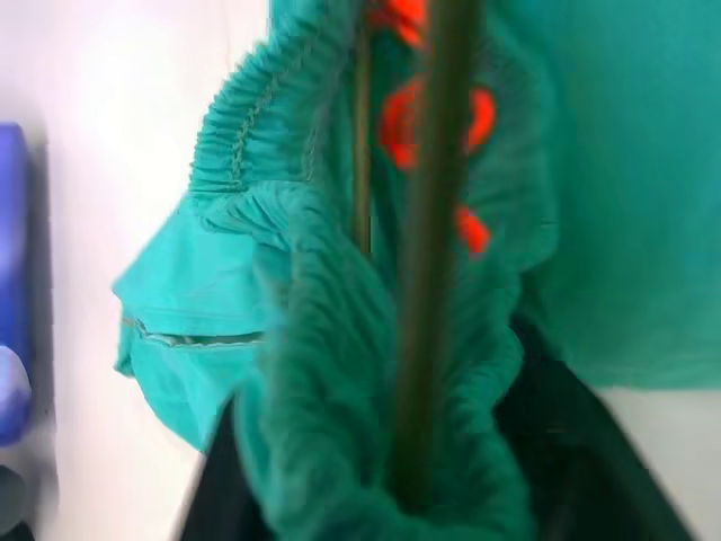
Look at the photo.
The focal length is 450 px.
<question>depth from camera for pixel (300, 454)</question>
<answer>6.8 cm</answer>
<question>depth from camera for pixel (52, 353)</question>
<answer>34.8 cm</answer>
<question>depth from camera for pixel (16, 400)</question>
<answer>31.5 cm</answer>
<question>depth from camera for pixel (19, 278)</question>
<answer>32.4 cm</answer>
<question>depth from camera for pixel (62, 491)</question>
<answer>33.5 cm</answer>
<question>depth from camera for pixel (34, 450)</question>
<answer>36.2 cm</answer>
